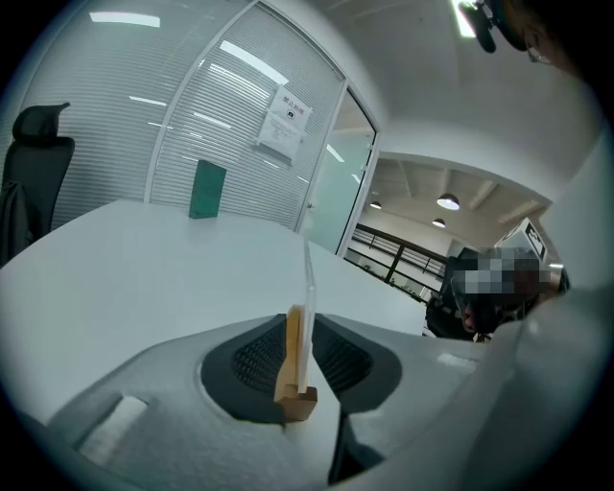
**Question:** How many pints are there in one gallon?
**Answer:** There are eight pints in one gallon.

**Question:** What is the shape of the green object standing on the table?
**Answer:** Rectangular and upright

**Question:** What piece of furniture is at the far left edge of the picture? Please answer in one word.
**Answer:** Chair

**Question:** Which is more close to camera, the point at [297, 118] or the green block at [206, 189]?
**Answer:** the green block at [206, 189]

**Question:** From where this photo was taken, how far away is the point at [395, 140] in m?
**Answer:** about 1.657 m

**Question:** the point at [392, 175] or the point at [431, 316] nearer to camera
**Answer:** the point at [431, 316]

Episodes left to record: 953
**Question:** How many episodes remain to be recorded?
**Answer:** There are 953 episodes left to record.

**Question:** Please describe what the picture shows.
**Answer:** The picture is a wide-angle view from a gripper over a white table in an office, with a green object on the table, a glass partition with blinds behind it, and a person at the right whose face is blurred.

